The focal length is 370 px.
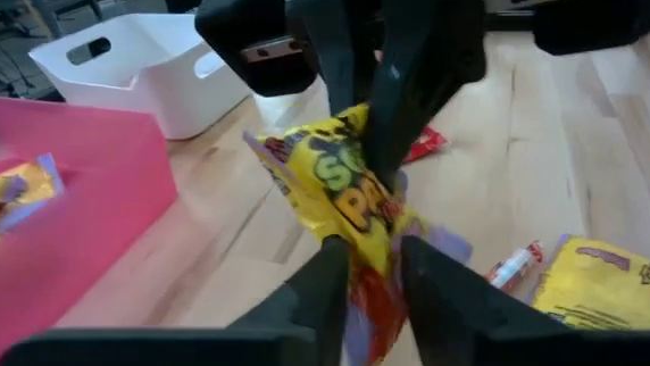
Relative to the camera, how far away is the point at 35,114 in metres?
0.33

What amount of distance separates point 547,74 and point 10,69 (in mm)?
4107

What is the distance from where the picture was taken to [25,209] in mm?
302

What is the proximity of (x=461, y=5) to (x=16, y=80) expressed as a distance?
153.87 inches

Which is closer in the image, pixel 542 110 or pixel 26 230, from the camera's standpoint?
pixel 26 230

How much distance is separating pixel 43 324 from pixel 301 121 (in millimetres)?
255

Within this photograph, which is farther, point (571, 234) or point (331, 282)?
point (571, 234)

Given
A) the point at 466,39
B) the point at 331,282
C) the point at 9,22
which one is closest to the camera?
the point at 331,282

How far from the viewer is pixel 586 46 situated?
142 millimetres

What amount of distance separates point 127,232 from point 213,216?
5.8 cm

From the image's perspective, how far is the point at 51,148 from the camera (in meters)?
0.35

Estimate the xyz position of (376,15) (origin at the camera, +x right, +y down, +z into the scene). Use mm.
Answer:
(22, -72, 159)

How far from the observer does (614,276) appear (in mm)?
179

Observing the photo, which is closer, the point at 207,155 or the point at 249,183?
the point at 249,183

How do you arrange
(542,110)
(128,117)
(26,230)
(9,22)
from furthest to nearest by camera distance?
1. (9,22)
2. (542,110)
3. (128,117)
4. (26,230)

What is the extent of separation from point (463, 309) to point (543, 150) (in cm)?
27.5

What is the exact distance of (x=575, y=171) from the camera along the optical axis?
0.26m

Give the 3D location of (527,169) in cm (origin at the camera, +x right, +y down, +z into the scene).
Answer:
(15.5, -1.0, 27.3)

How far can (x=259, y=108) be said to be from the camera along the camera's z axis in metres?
0.41

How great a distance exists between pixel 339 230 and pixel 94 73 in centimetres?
46.9

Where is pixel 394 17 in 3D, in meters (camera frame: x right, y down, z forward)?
(0.025, -0.058, 0.129)

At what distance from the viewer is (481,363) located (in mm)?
57

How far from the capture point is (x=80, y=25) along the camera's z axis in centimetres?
407.6
